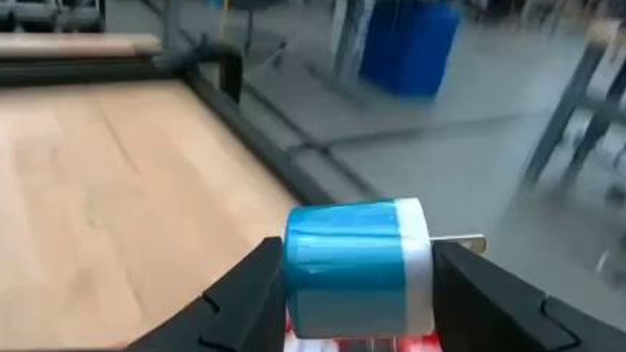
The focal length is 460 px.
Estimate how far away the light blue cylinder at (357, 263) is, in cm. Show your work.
Real span ≈ 2.9 cm
Opposite edges: (354, 205), (361, 337)
Span in the image = sqrt((361 - 354)^2 + (337 - 205)^2) = 132 px
Distance from the camera = focal length * real span / span in the image = 460 * 2.9 / 132 = 10.1 cm
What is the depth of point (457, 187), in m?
2.224
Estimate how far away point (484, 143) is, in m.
2.747
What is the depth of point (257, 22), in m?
3.747
